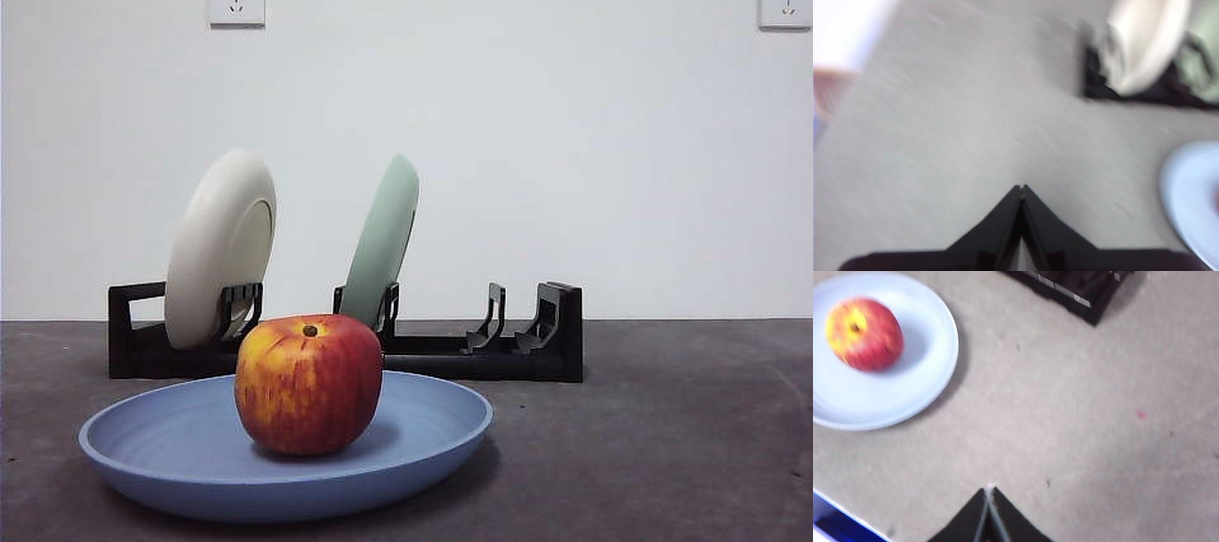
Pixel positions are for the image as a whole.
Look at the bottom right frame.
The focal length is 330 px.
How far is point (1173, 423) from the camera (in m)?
0.370
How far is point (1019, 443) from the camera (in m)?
0.357
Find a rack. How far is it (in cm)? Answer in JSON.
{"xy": [1072, 282], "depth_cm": 40.7}
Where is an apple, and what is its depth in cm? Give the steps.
Pixel: (864, 334)
Edge pixels: (833, 351), (896, 319)
Size in the image = sqrt((896 - 833)^2 + (351 - 319)^2) = 71 px
Actual size: about 6.7 cm
Depth = focal length * actual size / size in the image = 330 * 6.7 / 71 = 31.1 cm
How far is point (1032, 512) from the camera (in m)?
0.333
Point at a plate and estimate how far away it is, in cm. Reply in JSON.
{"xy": [830, 392], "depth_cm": 36.4}
